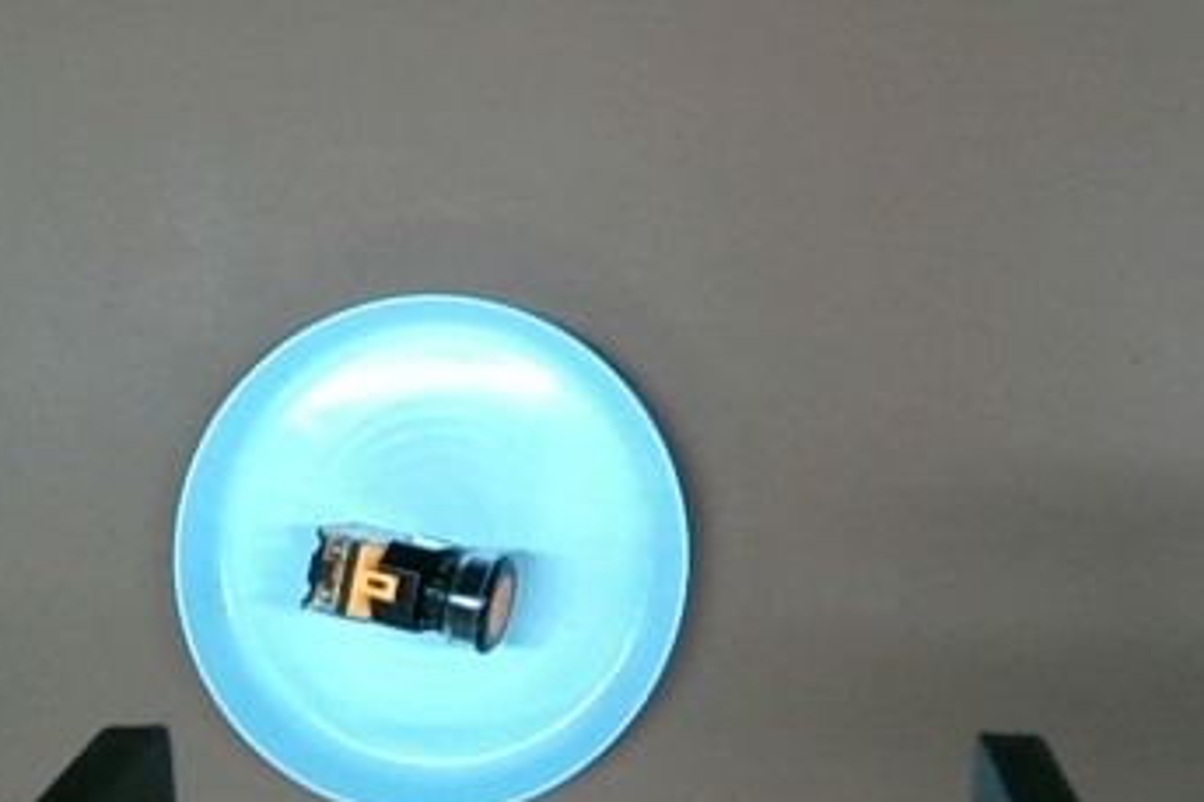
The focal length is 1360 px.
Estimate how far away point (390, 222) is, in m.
0.514
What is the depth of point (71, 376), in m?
0.516
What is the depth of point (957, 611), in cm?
49.1
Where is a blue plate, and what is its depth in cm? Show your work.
Location: (463, 422)
Opposite edges: (176, 558), (687, 558)
Size in pixels = 687 - 176 = 511 px
Real size ≈ 18.6 cm
Distance = focal length * real size / size in pixels = 1360 * 18.6 / 511 = 49.5 cm
